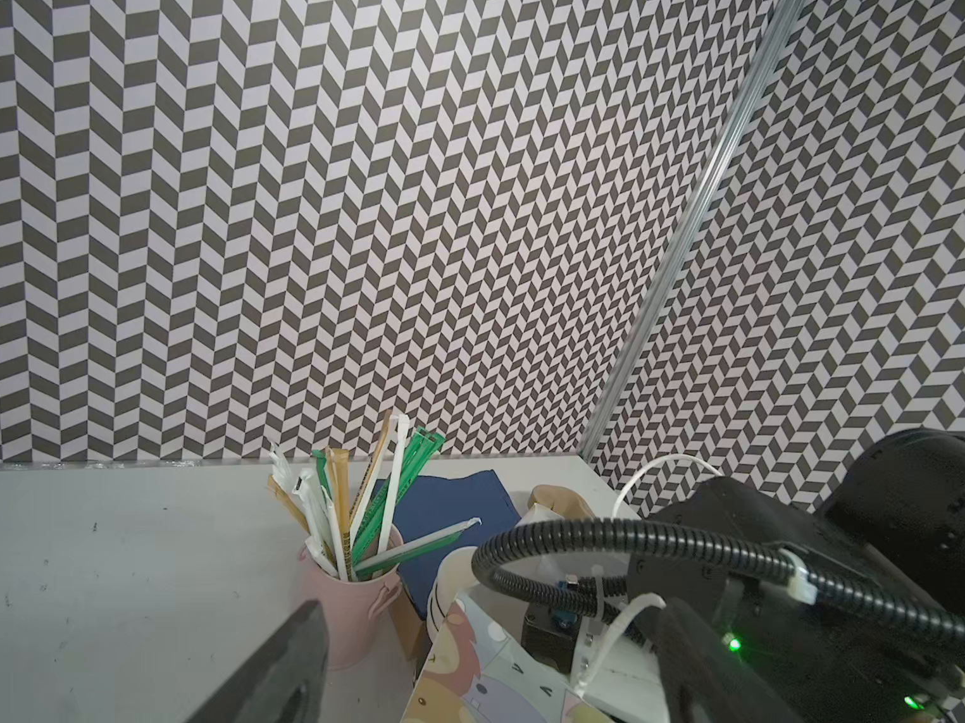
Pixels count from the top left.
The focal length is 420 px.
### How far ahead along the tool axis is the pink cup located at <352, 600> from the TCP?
The pink cup located at <352, 600> is 202 millimetres ahead.

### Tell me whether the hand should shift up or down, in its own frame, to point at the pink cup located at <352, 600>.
To aim directly at the pink cup located at <352, 600>, the end effector must shift, in its own frame, down.

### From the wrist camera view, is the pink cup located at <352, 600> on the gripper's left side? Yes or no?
Yes.

